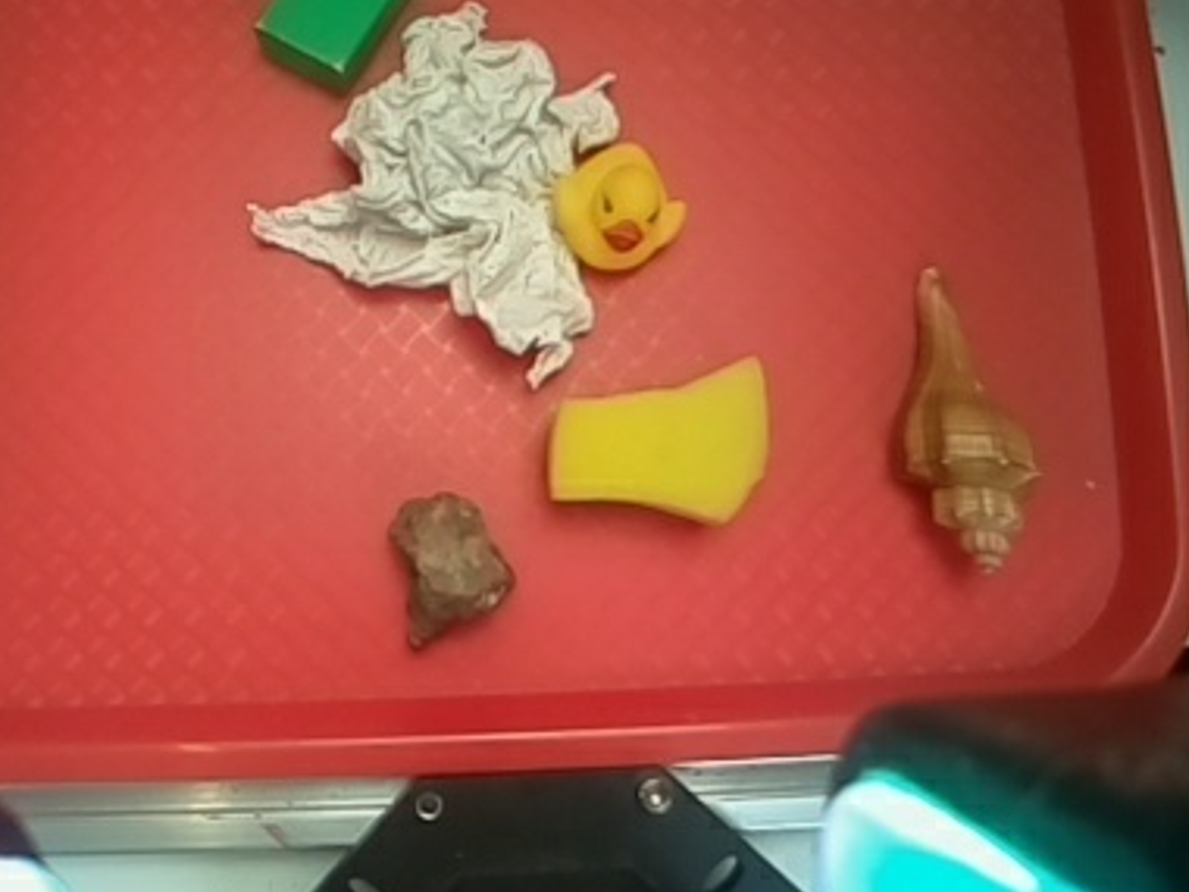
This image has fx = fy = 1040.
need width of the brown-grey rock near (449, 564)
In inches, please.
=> about 1.0 inches
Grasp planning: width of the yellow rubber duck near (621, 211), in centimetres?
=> about 3.3 centimetres
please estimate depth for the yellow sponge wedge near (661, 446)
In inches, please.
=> about 11.6 inches
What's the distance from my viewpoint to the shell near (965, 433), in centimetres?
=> about 28.1 centimetres
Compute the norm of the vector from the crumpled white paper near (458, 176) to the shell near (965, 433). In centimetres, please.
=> about 16.0 centimetres
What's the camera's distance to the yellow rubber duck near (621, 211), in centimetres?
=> about 29.8 centimetres
